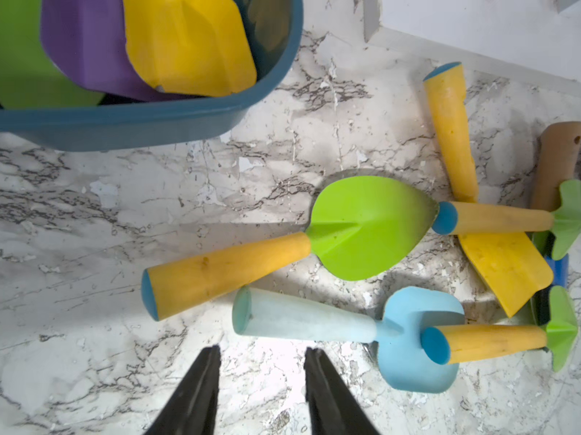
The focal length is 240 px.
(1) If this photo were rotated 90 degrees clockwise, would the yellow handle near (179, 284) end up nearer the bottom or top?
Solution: top
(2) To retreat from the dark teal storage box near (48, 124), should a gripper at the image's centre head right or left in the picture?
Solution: right
